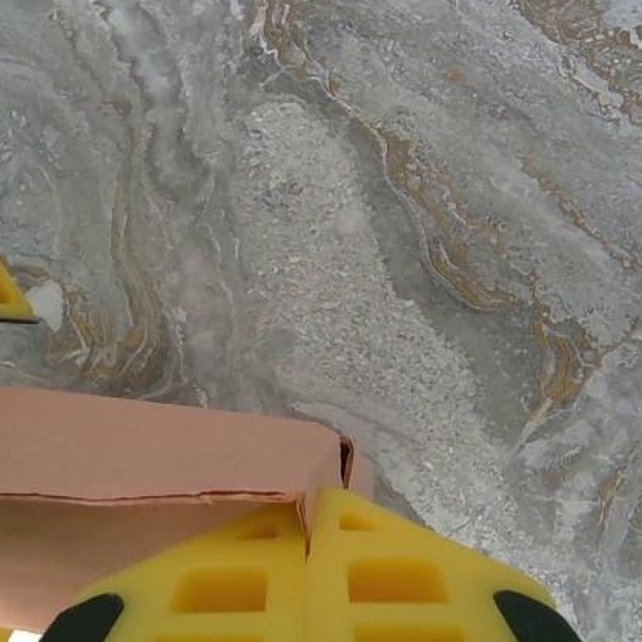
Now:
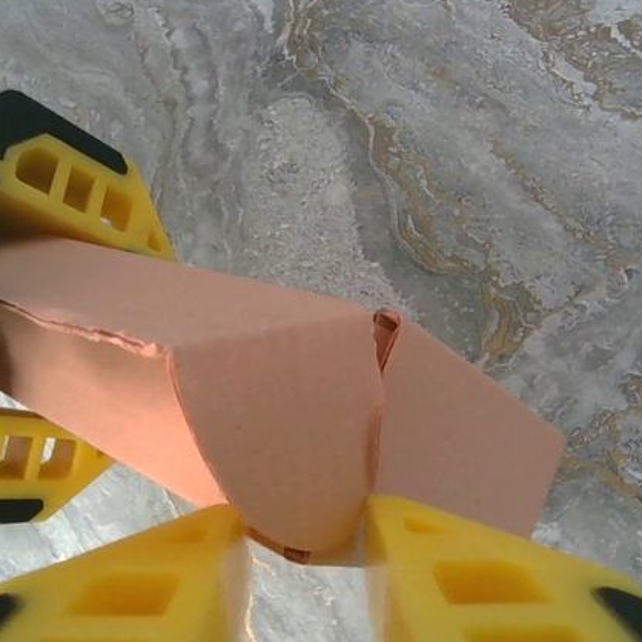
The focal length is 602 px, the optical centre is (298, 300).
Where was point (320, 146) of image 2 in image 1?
[323, 162]
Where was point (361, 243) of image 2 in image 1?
[390, 278]
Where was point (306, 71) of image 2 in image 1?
[293, 69]
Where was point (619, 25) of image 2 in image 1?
[637, 30]
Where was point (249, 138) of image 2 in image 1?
[233, 151]
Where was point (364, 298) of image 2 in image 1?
[403, 343]
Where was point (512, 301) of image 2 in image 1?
[567, 340]
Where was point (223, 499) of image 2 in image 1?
moved
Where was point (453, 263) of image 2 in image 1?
[498, 298]
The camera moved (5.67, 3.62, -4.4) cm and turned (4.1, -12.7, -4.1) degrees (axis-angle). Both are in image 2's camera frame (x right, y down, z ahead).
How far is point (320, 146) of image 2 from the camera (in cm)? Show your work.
Same point in image 1: (323, 162)
Lens distortion: small
Corrected for the turn = (323, 162) rotated by (-4.1, 12.7, 4.1) degrees = (467, 210)
Shift in x = 467 - 320 = 147 px
Pixels from centre = 467 - 298 = 169 px
Depth = (focal length · move right - pixels from centre · move ahead) / shift = (602 · 5.67 - 169 · (-4.4)) / 147 = (3413.34 - (-743.6)) / 147 = 4156.94 / 147 = 28.3 cm
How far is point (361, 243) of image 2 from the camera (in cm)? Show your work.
Same point in image 1: (390, 278)
Lens distortion: small
Corrected for the turn = (390, 278) rotated by (-4.1, 12.7, 4.1) degrees = (534, 333)
Shift in x = 534 - 361 = 173 px
Pixels from centre = 534 - 298 = 236 px
Depth = (focal length · move right - pixels from centre · move ahead) / shift = (602 · 5.67 - 236 · (-4.4)) / 173 = (3413.34 - (-1038.4)) / 173 = 4451.74 / 173 = 25.7 cm
